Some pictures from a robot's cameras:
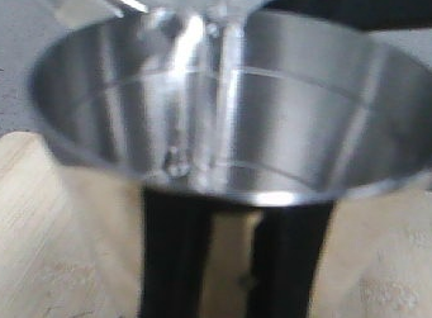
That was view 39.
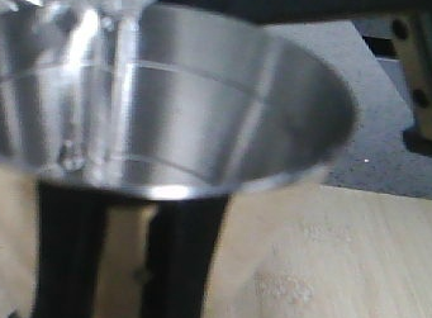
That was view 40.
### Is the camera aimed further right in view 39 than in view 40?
no

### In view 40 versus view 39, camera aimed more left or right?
right

